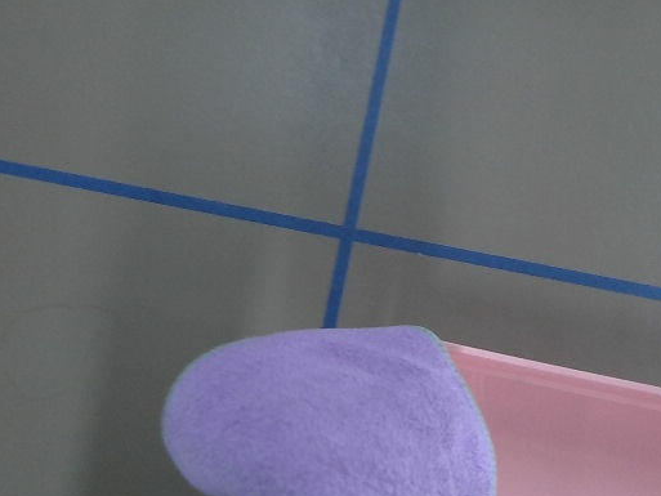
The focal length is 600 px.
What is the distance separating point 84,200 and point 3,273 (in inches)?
3.13

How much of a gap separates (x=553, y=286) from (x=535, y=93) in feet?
0.51

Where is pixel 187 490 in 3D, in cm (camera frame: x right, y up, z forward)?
(-10.2, -17.4, 42.2)

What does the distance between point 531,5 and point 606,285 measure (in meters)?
0.23

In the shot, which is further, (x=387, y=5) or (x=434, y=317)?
(x=387, y=5)

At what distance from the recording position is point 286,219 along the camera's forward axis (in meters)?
0.45

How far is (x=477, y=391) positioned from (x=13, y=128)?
402 mm

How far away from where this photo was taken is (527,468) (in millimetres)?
431

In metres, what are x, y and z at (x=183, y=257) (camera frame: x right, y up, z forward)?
(-0.110, -0.007, 0.446)

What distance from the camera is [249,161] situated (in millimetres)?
460

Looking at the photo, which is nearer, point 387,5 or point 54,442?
point 54,442

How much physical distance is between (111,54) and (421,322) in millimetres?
317

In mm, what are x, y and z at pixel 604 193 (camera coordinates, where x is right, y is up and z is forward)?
(216, 42, 470)

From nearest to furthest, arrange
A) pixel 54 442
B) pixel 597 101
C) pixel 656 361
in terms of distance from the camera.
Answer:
pixel 54 442 → pixel 656 361 → pixel 597 101

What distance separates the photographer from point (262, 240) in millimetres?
451

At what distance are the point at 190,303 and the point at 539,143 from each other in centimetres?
29.8

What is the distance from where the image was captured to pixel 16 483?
0.42 meters

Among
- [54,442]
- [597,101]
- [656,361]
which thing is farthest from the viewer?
[597,101]

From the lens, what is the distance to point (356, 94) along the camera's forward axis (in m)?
0.47

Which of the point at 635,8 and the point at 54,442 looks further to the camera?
the point at 635,8

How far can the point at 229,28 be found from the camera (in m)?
0.47

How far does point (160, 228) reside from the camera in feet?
1.47

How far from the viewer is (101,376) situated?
43.1cm
